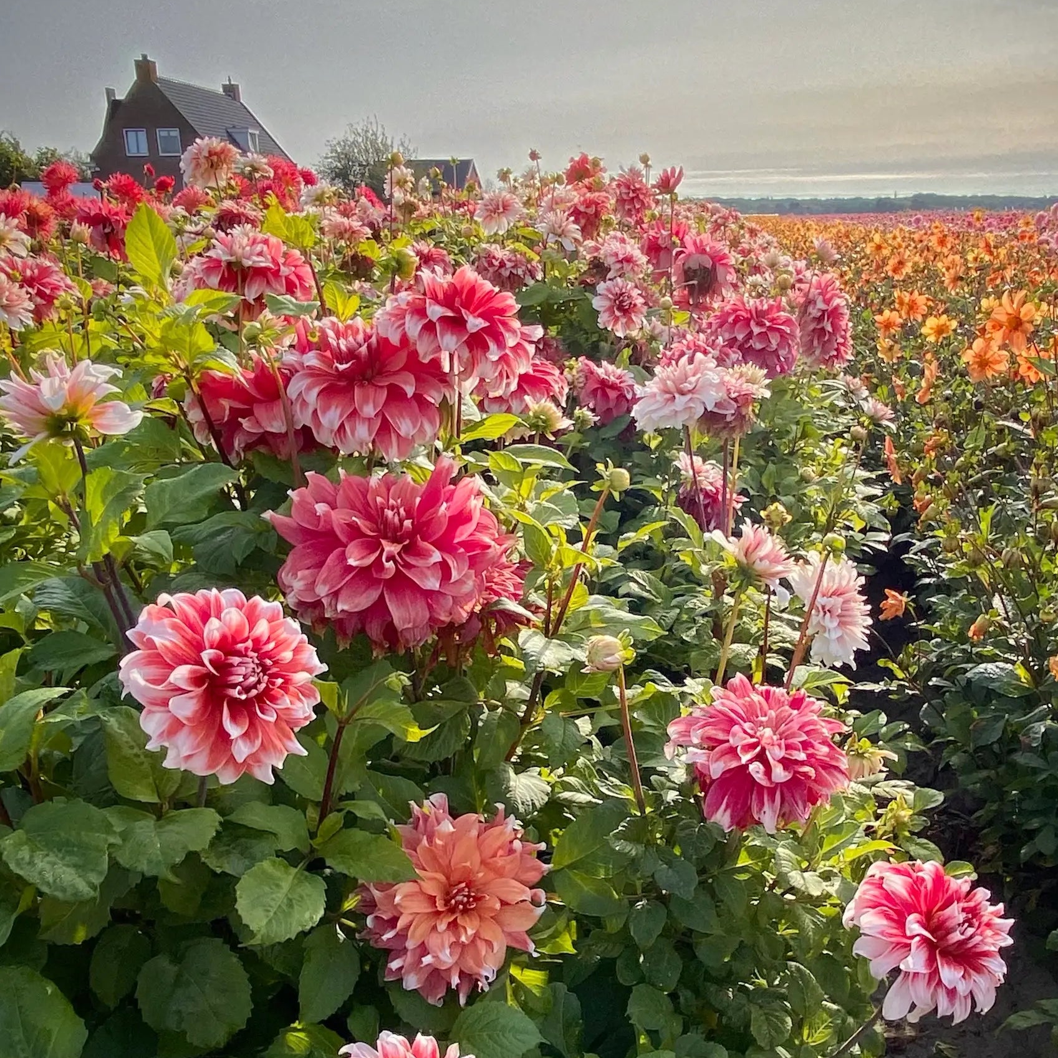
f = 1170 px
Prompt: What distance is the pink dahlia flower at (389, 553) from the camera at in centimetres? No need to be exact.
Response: I'd say 78 centimetres.

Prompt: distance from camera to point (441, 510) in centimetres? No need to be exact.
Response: Roughly 79 centimetres from the viewpoint.

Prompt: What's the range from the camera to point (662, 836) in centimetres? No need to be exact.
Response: Approximately 89 centimetres.

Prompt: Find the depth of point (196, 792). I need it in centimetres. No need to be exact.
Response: Around 80 centimetres.

